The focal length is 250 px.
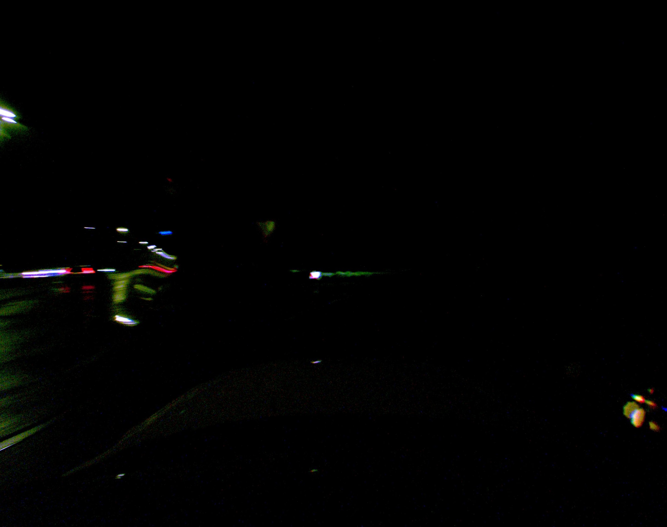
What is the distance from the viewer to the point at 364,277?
2070cm

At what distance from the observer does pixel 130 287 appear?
541 centimetres

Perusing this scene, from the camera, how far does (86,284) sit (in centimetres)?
2045

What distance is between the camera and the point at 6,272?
21544 millimetres

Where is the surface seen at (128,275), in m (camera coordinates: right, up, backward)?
(-4.62, -0.29, -5.51)

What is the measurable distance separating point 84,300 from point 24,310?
98.4 inches

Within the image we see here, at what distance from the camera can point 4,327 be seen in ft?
20.6

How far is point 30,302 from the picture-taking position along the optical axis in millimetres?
10171

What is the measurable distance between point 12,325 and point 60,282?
18.8 m

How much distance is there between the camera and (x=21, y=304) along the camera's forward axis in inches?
386

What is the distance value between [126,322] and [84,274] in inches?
821

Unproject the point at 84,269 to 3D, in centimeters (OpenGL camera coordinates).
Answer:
(-2095, -64, -2062)

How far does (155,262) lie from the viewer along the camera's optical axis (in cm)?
3917

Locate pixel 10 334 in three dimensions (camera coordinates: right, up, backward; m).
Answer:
(-7.25, -1.58, -5.53)

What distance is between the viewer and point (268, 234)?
29.9 ft
